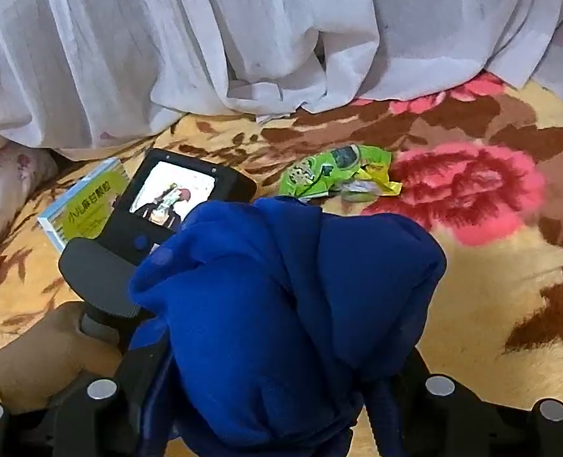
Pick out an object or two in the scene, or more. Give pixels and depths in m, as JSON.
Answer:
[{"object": "bunched blue bag", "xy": [289, 330], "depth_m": 0.083}, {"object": "green bag", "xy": [334, 170], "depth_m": 0.393}]

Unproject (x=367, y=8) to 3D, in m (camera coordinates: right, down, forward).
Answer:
(0.121, -0.305, 0.477)

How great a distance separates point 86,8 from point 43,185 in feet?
1.322

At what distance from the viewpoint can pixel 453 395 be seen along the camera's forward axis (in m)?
0.072

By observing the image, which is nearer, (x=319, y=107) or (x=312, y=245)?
(x=312, y=245)

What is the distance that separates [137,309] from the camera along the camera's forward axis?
19.7cm

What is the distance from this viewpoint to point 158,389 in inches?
3.08

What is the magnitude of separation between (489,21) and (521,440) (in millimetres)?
597

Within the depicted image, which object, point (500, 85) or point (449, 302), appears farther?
point (500, 85)

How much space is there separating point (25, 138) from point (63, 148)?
3.36 inches

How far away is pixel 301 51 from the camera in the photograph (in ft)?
1.837

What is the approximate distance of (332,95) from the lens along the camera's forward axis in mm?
612

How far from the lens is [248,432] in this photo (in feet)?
0.260

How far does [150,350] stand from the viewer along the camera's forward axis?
90mm

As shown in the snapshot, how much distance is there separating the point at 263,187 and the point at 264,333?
0.418 meters

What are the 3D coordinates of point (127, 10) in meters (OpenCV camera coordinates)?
(-0.258, -0.364, 0.550)

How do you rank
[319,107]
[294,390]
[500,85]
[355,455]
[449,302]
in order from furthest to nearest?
[319,107] > [500,85] > [449,302] > [355,455] > [294,390]

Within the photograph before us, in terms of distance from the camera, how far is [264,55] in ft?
1.894
